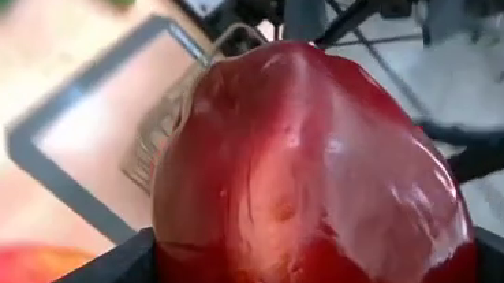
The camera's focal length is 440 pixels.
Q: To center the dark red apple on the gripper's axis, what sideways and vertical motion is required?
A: 0.4 cm left / 2.0 cm up
